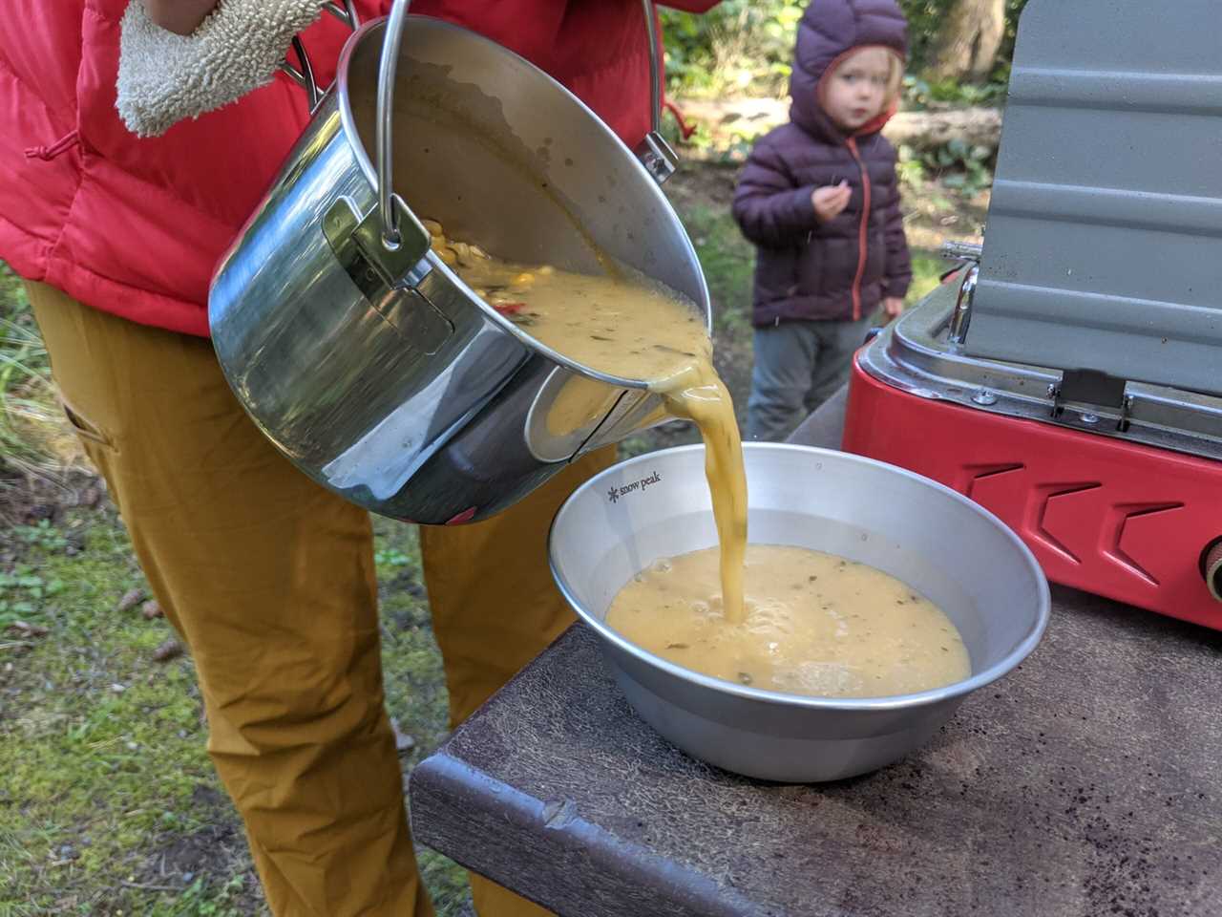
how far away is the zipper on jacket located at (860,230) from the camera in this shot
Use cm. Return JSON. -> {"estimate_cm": 269}
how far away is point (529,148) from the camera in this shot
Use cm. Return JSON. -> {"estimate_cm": 133}
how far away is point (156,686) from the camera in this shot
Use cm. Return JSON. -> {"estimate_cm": 225}
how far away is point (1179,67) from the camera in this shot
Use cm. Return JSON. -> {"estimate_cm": 114}
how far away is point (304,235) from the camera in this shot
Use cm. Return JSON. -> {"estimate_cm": 111}
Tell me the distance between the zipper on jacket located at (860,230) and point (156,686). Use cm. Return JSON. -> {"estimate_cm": 137}
